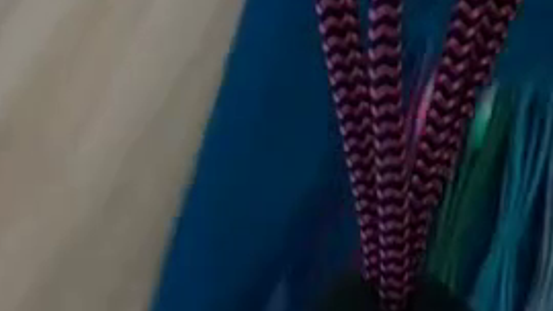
1. what is distance between the surface at column 128, row 281 and the surface at column 44, row 74
In inches, please.
4.4 in
2. Estimate how far from the lens the surface at column 543, row 152 is. In inches, please.
12.1 in
3. Please estimate how far the surface at column 101, row 105 lies from the surface at column 543, row 152. In inches, please.
8.5 in
4. Can you tell how far the surface at column 68, row 107 is from the camera? In inches, please.
13.2 in
5. Depth estimate for the surface at column 183, row 19, please. In inches, please.
13.6 in
6. From this vantage point, how far off is the surface at column 29, row 236? In inches, please.
12.7 in
7. Estimate depth: the surface at column 44, row 74. In inches, please.
13.4 in
8. From this vantage point, how far off is the surface at column 101, row 105? In inches, please.
13.2 in
